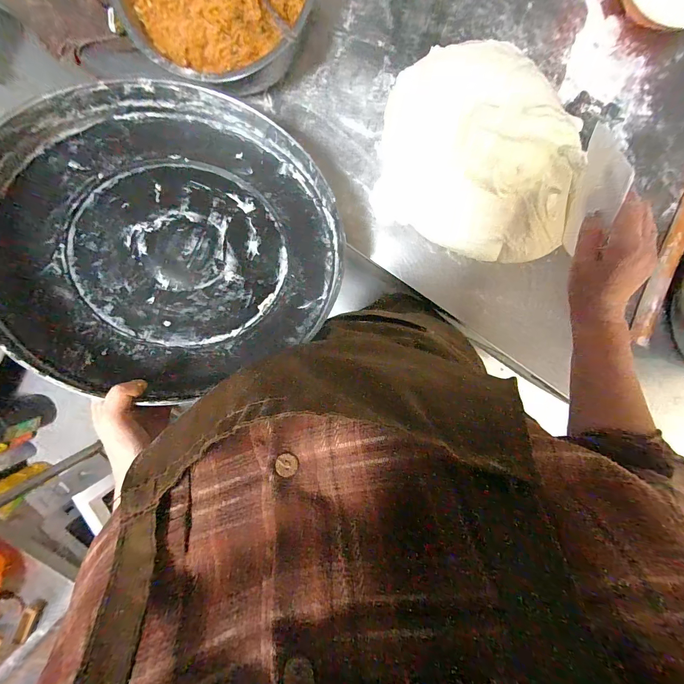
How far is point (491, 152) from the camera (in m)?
0.429
